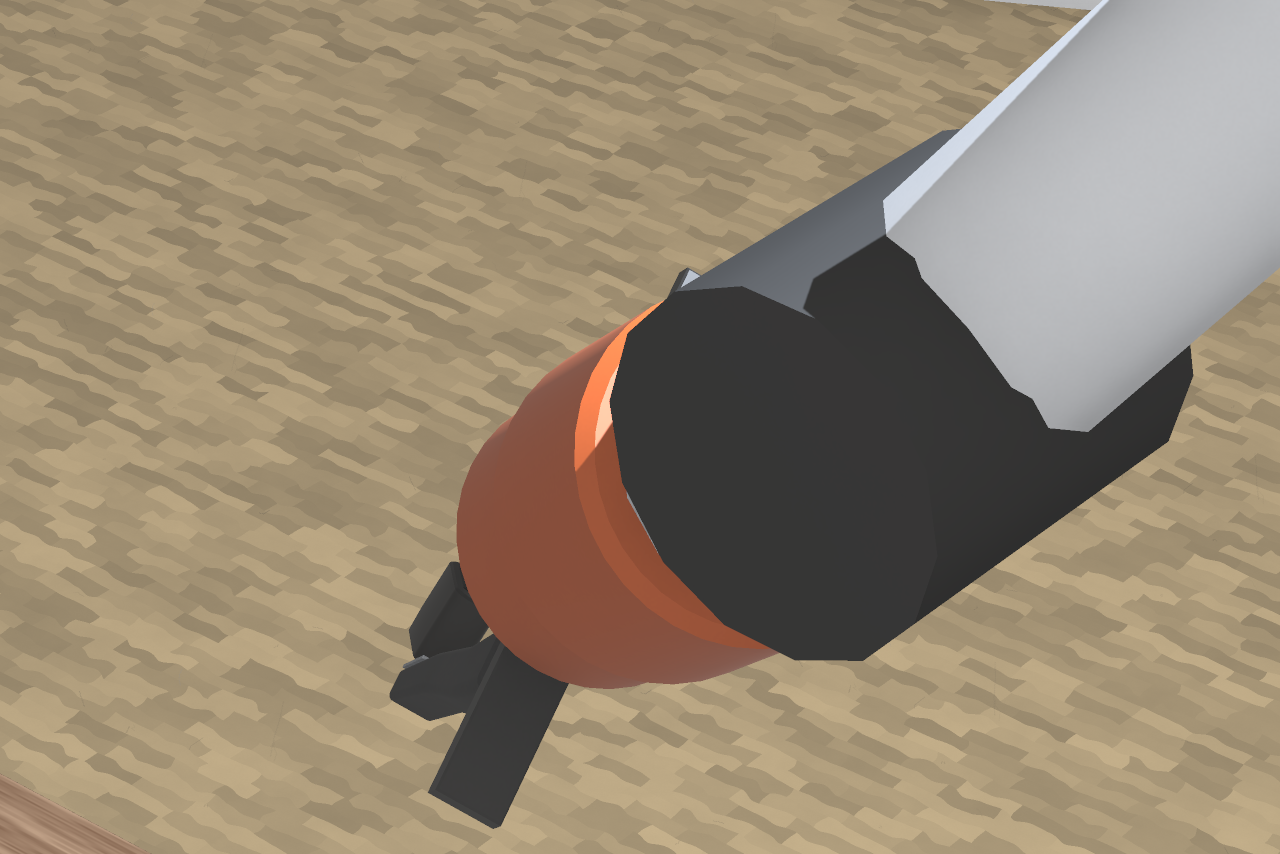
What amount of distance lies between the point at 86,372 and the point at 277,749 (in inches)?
18.55

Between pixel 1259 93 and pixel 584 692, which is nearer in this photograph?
pixel 1259 93

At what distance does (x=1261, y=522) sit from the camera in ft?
9.959

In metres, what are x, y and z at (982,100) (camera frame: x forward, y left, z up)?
(3.538, -0.271, 0.258)

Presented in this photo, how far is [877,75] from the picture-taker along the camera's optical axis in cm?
357.0

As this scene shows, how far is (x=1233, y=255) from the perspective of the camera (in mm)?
744

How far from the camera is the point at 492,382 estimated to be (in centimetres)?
316.3

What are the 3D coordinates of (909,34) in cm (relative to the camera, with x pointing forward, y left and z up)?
(363.1, -21.9, 31.9)

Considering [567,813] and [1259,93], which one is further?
[567,813]

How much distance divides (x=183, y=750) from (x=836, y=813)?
0.409 meters

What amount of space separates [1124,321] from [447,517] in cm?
227.7

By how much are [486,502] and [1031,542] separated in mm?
2125

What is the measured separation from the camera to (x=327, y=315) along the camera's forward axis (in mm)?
3235

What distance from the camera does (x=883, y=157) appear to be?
11.337ft

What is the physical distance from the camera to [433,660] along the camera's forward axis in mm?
985

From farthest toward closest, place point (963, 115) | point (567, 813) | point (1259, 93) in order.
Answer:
point (963, 115)
point (567, 813)
point (1259, 93)

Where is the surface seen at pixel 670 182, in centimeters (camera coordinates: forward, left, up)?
(341.4, -2.3, 18.7)

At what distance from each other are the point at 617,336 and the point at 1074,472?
0.113 metres

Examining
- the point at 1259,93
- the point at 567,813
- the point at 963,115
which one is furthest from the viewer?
the point at 963,115

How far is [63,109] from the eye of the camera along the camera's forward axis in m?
3.488

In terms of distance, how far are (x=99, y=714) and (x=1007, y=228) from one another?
2118 millimetres

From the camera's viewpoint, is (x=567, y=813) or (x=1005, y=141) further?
(x=567, y=813)

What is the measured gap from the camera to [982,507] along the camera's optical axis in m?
0.753
